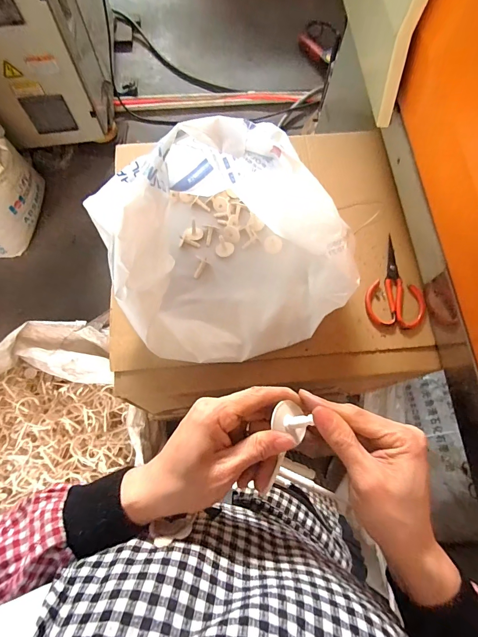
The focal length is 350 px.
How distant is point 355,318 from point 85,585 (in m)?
0.56

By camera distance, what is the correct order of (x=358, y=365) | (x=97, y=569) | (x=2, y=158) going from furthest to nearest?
(x=2, y=158) → (x=358, y=365) → (x=97, y=569)

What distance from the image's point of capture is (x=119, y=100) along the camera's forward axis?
138.5cm

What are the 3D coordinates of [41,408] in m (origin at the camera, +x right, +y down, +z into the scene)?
(-0.594, 0.270, 1.056)

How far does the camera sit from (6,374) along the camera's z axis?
1.13 m

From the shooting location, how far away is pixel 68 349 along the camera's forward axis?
102.9 cm

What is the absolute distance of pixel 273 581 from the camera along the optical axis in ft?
0.80

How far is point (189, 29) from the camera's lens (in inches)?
56.41

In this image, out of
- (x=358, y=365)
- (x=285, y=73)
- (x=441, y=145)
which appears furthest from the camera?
(x=285, y=73)

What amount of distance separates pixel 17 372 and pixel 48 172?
780 mm

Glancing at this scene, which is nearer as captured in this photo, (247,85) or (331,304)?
(331,304)

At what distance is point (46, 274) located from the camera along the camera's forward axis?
156.0 centimetres

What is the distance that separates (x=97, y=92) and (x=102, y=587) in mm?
1386

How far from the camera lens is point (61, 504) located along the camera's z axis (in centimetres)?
27.2

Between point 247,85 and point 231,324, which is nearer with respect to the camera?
point 231,324

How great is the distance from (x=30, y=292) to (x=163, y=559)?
1.60 metres

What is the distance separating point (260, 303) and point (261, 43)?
1.44m

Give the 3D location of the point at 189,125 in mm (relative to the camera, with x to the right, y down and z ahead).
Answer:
(-58, -224, 409)

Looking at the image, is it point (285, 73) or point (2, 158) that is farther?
point (285, 73)

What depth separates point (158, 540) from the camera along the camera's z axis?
0.26 meters

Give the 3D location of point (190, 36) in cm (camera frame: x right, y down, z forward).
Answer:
(-20.1, -116.0, 144.2)

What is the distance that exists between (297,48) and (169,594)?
1.86m

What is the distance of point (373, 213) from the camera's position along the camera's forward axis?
703 mm
